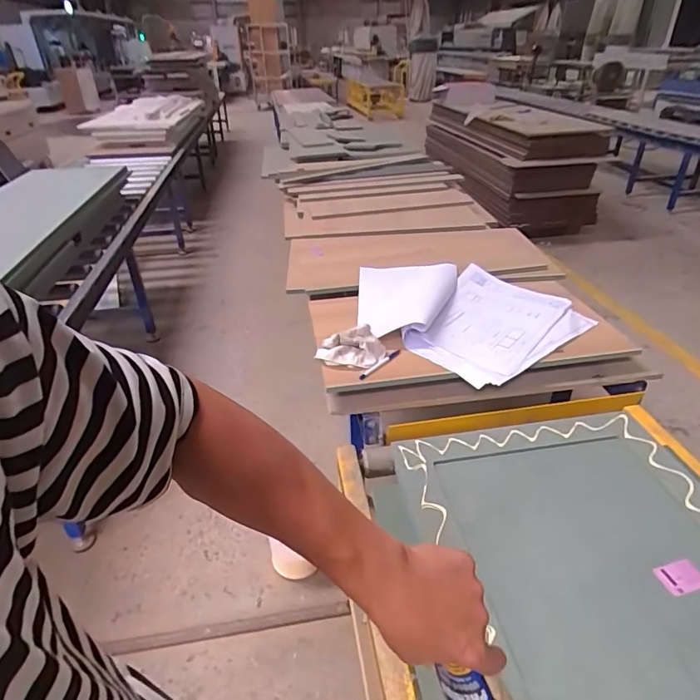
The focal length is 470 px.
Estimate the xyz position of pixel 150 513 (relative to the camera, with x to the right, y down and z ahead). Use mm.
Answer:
(-644, 526, 1519)

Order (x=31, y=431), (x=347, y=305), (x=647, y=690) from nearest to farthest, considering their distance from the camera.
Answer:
(x=31, y=431), (x=647, y=690), (x=347, y=305)

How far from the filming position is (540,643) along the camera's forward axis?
1.939 ft

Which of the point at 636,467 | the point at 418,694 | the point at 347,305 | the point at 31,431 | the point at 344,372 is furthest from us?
the point at 347,305

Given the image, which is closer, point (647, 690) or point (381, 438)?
point (647, 690)

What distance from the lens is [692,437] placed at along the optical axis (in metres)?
1.861

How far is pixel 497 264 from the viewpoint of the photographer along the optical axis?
162.6 centimetres

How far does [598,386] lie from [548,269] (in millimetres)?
523

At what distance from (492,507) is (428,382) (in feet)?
1.290

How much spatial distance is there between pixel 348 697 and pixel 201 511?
726mm

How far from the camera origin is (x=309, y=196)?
7.690 feet

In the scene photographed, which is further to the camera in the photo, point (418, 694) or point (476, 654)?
point (418, 694)

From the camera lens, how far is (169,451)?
321mm

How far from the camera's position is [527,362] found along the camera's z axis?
3.607 feet

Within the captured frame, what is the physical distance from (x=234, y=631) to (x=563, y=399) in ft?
3.391

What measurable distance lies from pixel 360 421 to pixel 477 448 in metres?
0.320

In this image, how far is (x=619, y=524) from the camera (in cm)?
71.7

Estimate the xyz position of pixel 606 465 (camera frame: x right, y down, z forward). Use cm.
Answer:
(44.4, 19.9, 81.6)

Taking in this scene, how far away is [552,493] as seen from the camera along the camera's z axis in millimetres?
760

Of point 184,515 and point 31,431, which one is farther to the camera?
point 184,515

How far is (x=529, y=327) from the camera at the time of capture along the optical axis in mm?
1230

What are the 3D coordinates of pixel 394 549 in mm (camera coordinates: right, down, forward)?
(36, 159, 377)

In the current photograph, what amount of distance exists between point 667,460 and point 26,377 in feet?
3.165
